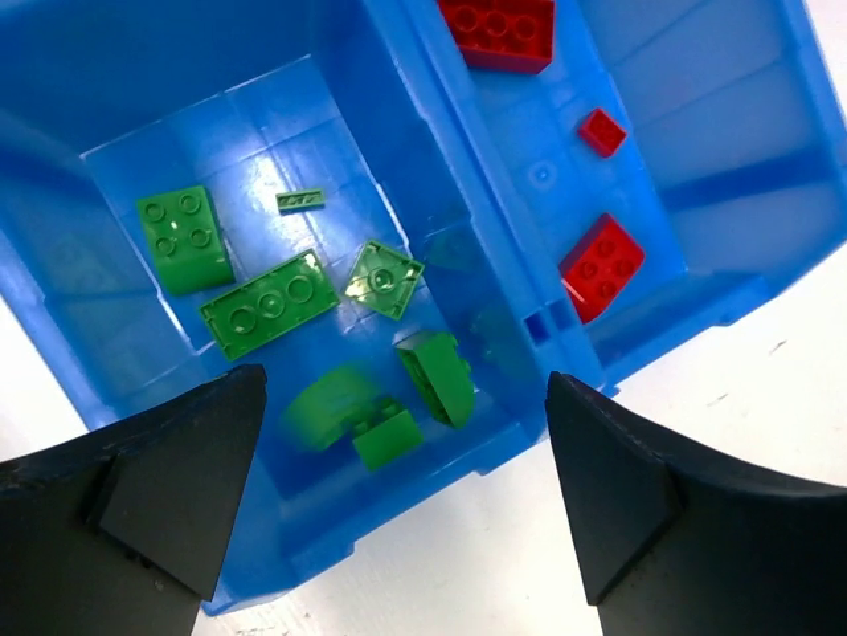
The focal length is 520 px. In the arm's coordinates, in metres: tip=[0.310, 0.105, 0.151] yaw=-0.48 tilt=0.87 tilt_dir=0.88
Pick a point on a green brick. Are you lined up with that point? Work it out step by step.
Green brick: at (178, 219)
Going straight down, the gripper lands at: (351, 344)
Error right in the picture: about -0.083 m
Error up in the picture: about 0.060 m
Picture right, in the arm's axes = (cos(yaw), sin(yaw)) = (cos(-0.48), sin(-0.48)) = (0.887, -0.462)
Picture up, in the arm's axes = (-sin(yaw), cos(yaw)) = (0.462, 0.887)
Move = error right * picture right + error up * picture up = -0.083 * (0.887, -0.462) + 0.060 * (0.462, 0.887) = (-0.046, 0.092) m
New position = tip + move = (0.310, 0.105) + (-0.046, 0.092) = (0.264, 0.197) m
Length of the move = sqrt((-0.046)^2 + 0.092^2) = 0.103 m
Lined up (within 0.02 m)? 0.103 >= 0.02, so no
